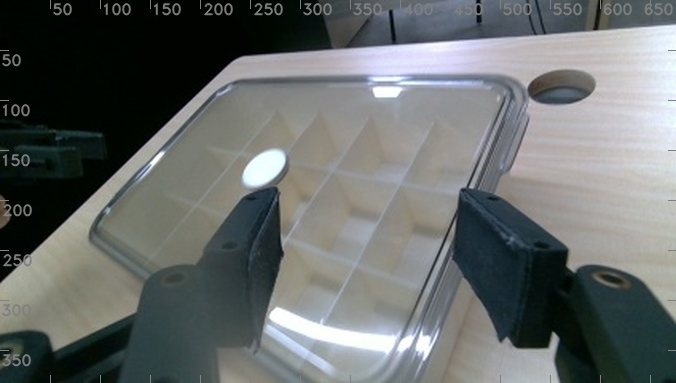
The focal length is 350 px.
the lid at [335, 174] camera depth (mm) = 258
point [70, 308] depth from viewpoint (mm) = 359
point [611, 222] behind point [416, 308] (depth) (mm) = 73
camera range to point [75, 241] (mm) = 444
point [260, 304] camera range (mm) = 82
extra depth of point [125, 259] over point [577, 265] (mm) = 39
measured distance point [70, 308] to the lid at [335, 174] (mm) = 324
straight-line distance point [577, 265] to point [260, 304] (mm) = 200
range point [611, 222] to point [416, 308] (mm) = 157
